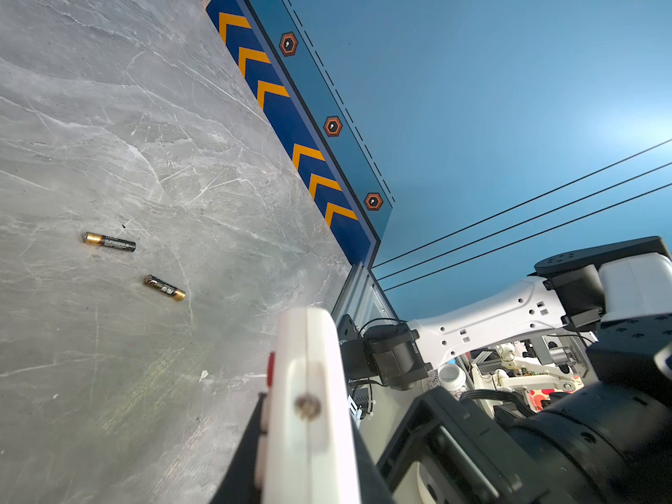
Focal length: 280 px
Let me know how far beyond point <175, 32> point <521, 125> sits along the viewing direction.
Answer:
127mm
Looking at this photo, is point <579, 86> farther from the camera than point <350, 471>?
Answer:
Yes
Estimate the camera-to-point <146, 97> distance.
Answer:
360mm
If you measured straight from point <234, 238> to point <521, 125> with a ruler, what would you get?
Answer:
575mm
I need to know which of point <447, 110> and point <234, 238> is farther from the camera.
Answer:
Point <447, 110>
